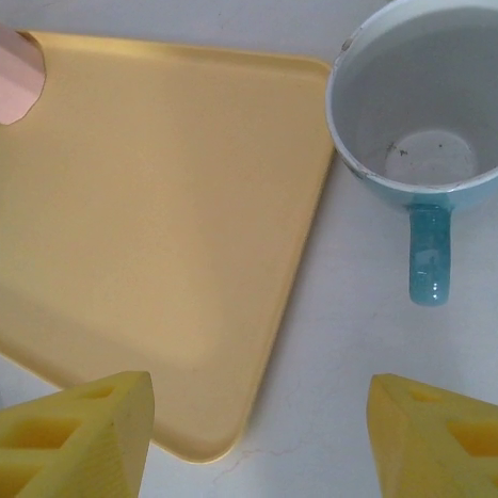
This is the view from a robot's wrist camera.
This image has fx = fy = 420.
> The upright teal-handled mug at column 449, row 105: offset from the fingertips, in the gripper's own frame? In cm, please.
The gripper should go 9.9 cm right, 3.8 cm up and 16.0 cm forward.
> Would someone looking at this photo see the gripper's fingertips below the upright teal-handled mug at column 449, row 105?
Yep.
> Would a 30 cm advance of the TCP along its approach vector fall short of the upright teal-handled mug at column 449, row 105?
Nope
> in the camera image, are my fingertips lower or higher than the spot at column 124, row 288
The fingertips are lower in the camera image.
